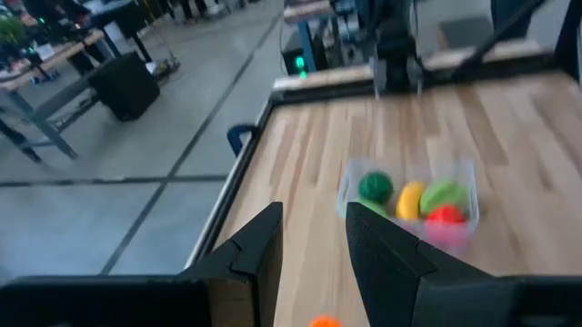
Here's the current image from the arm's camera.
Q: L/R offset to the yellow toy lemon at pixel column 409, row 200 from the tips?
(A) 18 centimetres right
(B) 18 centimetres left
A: A
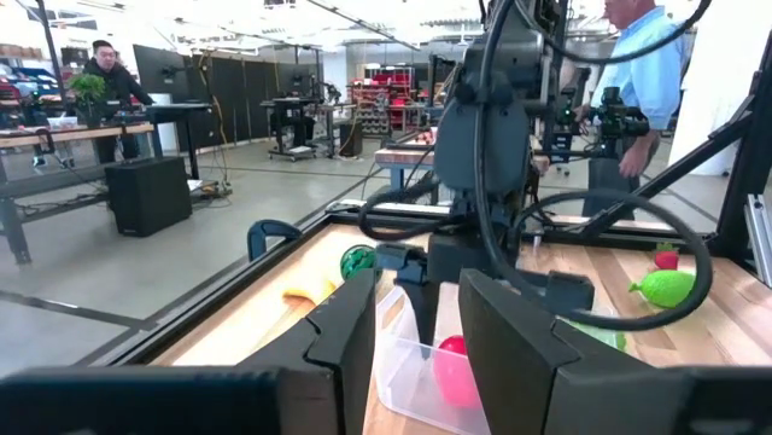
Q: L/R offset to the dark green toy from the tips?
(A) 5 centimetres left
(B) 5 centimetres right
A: A
